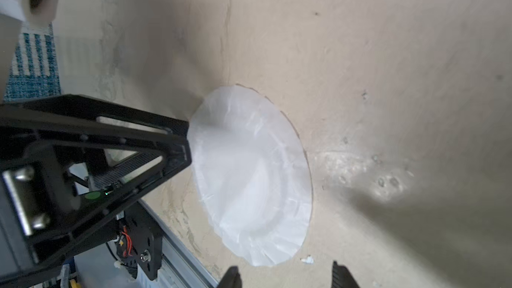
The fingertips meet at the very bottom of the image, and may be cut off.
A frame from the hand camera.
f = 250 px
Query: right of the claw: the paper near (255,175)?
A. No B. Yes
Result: A. No
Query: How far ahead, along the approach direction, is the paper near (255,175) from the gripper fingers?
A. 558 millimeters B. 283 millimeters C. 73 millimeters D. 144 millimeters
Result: C. 73 millimeters
